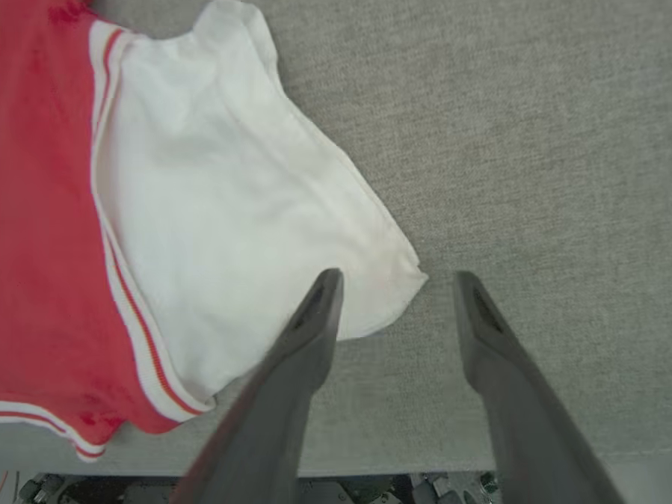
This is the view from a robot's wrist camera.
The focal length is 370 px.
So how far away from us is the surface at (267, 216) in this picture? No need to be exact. 17 cm
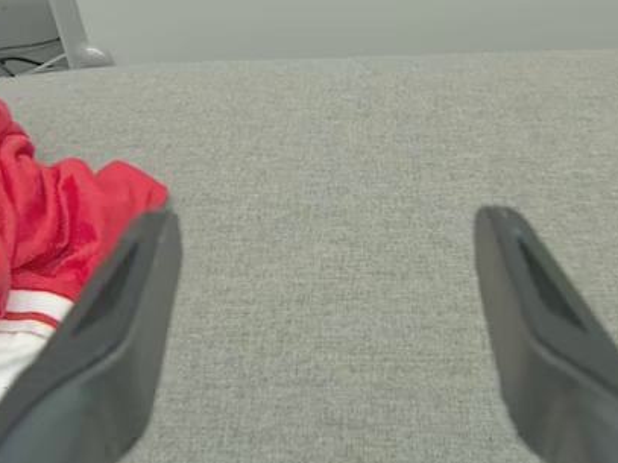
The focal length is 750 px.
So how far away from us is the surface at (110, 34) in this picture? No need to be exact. 69 cm
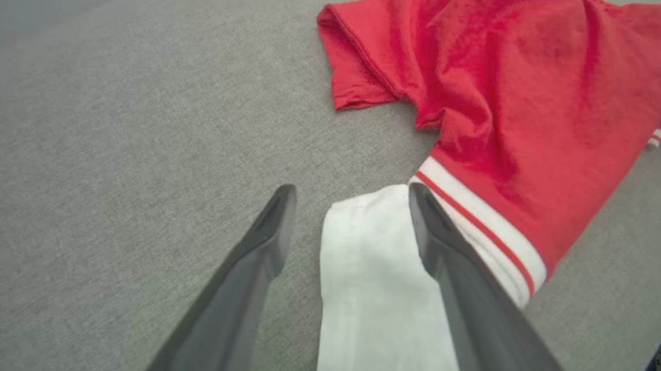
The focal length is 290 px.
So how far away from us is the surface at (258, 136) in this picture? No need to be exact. 17 cm
